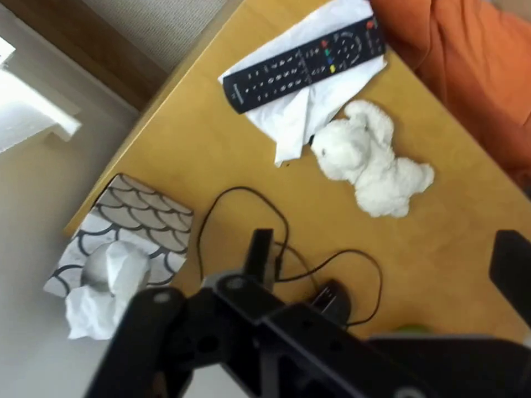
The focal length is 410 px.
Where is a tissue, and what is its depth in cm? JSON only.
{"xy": [115, 270], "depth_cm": 41.1}
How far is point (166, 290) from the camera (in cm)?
10.8
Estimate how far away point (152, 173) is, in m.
0.548
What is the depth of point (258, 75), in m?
0.499
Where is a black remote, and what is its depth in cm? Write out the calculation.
Pixel: (347, 47)
Endpoints: (227, 97), (380, 34)
Apparent size = sqrt((380 - 227)^2 + (97 - 34)^2) = 165 px
True size: about 20.7 cm
Distance = focal length * true size / apparent size = 410 * 20.7 / 165 = 51.4 cm
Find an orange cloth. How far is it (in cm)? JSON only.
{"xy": [477, 53], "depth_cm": 74.2}
